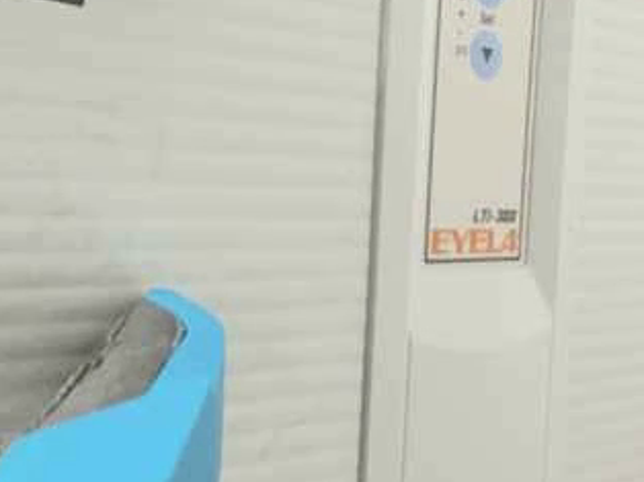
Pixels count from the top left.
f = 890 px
The depth at the ribbed door at x=97, y=132 is 10.2 centimeters.
The depth at the point at x=314, y=111 is 12.1 centimeters.
The depth at the point at x=329, y=388 is 12.8 centimeters.
